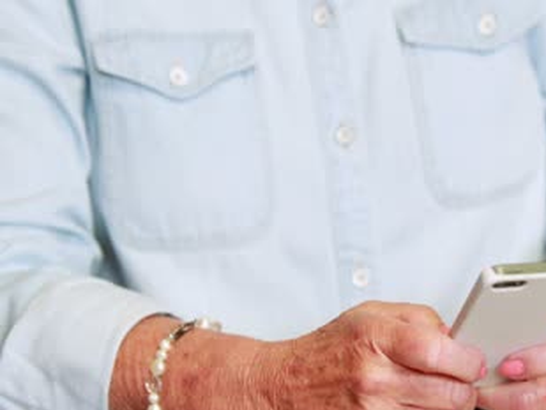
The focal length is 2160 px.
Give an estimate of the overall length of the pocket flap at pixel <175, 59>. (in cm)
10.5
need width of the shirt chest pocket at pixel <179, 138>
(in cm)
11.2
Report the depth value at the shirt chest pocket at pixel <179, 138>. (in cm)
145.0
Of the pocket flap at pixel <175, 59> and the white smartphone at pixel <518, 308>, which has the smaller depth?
white smartphone
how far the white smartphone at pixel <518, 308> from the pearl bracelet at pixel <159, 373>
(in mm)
250
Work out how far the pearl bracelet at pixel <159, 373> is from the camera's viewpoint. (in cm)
133.4
